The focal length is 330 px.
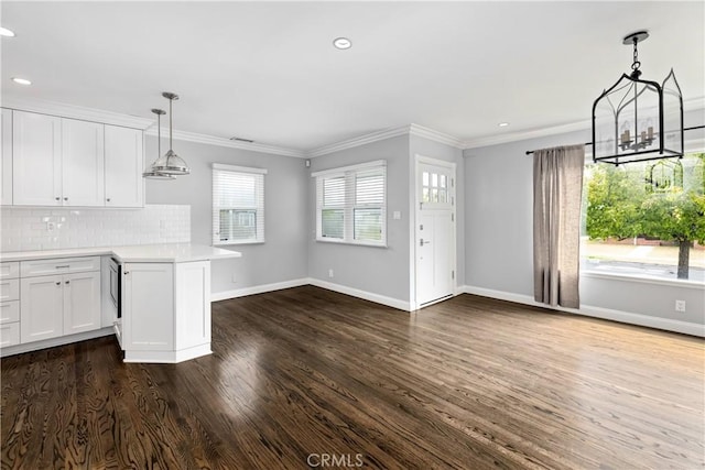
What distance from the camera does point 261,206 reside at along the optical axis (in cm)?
579

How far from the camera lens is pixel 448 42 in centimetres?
242

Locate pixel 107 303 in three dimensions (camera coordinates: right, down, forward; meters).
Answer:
(-2.79, 0.78, 3.73)

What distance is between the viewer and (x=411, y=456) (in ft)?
6.13

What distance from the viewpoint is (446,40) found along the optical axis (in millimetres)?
2387

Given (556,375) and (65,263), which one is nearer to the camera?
(556,375)

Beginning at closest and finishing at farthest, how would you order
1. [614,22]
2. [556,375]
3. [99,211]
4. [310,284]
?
[614,22] → [556,375] → [99,211] → [310,284]

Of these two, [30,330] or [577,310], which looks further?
[577,310]

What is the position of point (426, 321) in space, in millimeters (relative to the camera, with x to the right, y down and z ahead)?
(963, 1127, 4246)

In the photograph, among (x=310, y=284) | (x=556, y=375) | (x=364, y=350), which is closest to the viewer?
(x=556, y=375)

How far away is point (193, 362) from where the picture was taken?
307cm

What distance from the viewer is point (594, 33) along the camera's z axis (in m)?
2.29

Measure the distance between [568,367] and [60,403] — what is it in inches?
163

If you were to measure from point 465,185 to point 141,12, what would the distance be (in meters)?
4.95

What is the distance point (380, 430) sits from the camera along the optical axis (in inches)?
82.2

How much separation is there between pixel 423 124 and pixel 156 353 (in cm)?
417

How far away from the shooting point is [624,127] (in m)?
2.27

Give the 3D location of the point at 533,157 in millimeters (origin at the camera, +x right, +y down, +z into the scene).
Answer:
(2674, -1138, 4836)

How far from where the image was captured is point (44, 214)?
12.7 ft

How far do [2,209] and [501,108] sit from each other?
5.79 m

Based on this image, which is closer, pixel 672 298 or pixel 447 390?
pixel 447 390

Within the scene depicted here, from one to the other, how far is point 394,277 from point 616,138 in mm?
3152

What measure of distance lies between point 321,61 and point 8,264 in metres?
3.56
